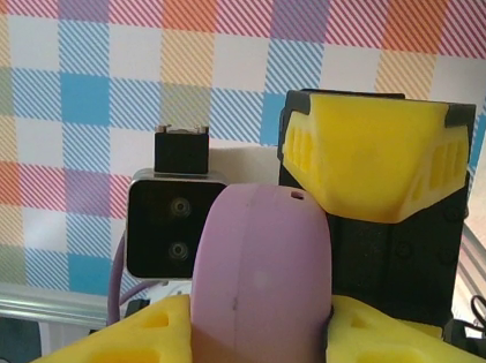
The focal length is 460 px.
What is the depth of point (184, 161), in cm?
18.6
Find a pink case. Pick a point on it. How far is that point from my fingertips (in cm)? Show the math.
Where the fingertips would meet: at (258, 324), depth: about 9.3 cm
Pink case: at (260, 312), depth: about 8.0 cm
Ahead = object depth - fingertip depth = 8.0 - 9.3 = -1.3 cm
Right of the fingertips: about 0.0 cm
Down from the fingertips: about -0.7 cm
Distance = sqrt(ahead^2 + right^2 + down^2) = sqrt((-1.3)^2 + 0.0^2 + (-0.7)^2) = 1.5 cm
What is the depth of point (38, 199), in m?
0.845
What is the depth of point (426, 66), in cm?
70.9
